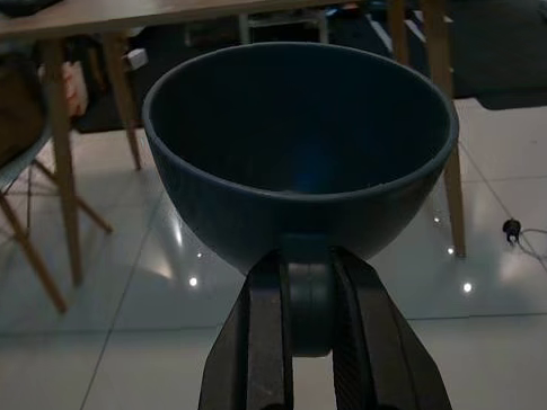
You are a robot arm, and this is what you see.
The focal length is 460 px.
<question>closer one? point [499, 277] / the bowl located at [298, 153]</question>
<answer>bowl located at [298, 153]</answer>
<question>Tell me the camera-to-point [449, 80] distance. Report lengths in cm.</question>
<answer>99.0</answer>
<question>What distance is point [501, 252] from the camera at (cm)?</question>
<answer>117.1</answer>
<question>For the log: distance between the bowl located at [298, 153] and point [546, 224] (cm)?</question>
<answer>128.3</answer>
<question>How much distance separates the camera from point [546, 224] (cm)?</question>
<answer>123.9</answer>
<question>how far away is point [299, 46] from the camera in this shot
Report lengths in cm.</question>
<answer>15.4</answer>
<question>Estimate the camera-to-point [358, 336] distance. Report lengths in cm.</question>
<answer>7.7</answer>
